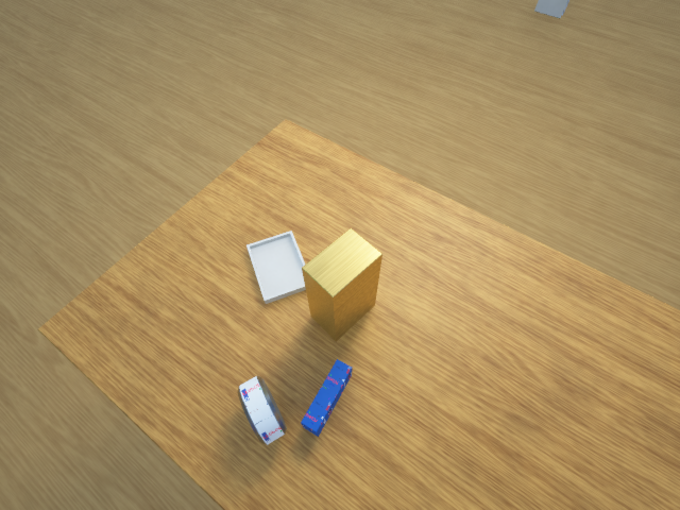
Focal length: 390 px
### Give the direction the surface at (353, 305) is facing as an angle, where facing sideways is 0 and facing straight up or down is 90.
0 deg

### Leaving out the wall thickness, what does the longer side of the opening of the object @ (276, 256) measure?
0.111 meters

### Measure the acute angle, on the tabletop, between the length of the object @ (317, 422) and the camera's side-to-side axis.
60 deg

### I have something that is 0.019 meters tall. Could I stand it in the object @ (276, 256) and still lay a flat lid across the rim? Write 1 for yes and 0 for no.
0

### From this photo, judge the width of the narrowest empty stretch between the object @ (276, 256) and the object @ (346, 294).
0.039 meters

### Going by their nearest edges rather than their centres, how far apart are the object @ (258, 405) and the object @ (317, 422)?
0.020 meters

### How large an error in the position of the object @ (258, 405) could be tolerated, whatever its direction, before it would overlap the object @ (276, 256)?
0.135 meters

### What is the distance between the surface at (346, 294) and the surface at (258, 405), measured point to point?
0.178 meters

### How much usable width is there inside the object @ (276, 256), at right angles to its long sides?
0.078 meters

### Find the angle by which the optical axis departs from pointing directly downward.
32 deg

